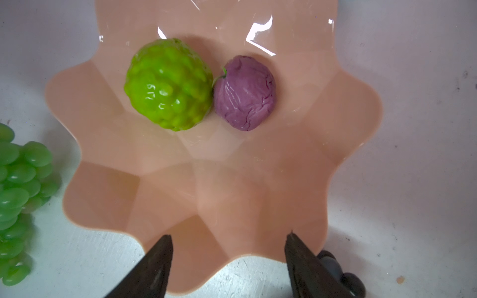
For a two-finger grasp, how wide is the purple ball near (244, 91)? 4.8 cm
Looking at this photo, what's the depth of the bumpy lime-green ball near (168, 86)? 12.2 cm
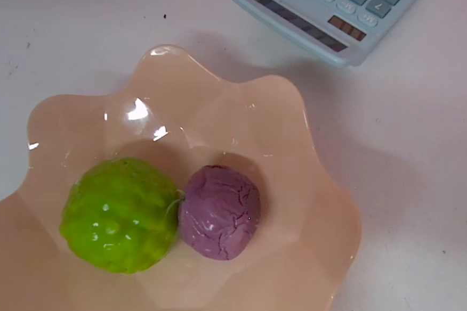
For a two-finger grasp, how wide is the green ball near (119, 218)? 6.9 cm
Looking at this photo, what's the depth of the purple ball near (219, 211)? 22.3 cm
